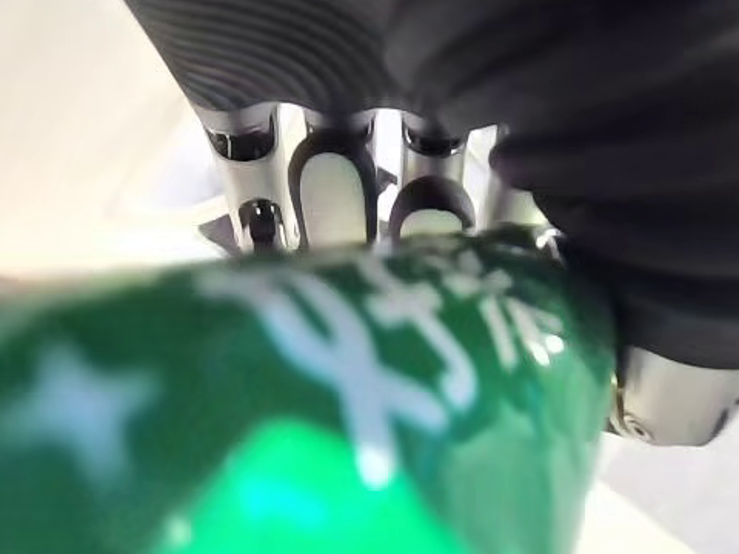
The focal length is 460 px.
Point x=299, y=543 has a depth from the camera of 4.1 cm.
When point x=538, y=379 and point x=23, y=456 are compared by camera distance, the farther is point x=538, y=379.
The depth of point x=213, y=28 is 7.4 cm.
